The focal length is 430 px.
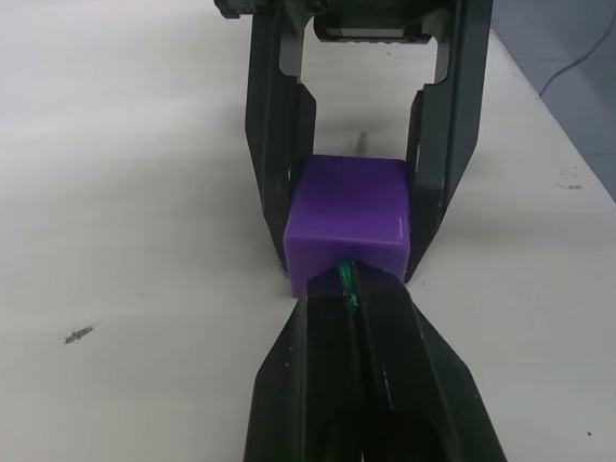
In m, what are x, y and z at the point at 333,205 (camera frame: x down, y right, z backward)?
(-0.006, 0.006, -0.101)

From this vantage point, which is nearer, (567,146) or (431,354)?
(431,354)

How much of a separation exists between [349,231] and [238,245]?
0.044 meters

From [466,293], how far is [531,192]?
0.159 feet

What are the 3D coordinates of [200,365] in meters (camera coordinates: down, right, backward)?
(0.033, -0.027, -0.105)

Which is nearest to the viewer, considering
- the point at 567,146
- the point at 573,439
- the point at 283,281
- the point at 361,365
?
the point at 361,365

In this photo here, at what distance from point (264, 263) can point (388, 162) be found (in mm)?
44

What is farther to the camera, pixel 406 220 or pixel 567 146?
pixel 567 146

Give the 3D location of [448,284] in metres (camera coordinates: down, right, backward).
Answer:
(0.015, 0.039, -0.116)

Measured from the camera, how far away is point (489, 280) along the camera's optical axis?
116mm

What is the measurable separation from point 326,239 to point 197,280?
0.045m

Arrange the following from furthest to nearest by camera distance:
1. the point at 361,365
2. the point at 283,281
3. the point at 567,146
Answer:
the point at 567,146, the point at 283,281, the point at 361,365

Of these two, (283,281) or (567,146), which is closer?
(283,281)

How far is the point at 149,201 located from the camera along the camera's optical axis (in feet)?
0.463

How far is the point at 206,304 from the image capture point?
11.5cm

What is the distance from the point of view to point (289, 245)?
0.097m

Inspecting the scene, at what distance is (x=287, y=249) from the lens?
0.098m

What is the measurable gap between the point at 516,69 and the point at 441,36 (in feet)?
0.295

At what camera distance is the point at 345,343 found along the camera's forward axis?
0.065 metres

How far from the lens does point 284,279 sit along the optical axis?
0.119 meters

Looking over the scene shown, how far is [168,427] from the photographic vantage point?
3.78 inches

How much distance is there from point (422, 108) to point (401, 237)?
33mm

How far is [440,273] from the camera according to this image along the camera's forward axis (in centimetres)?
11.8
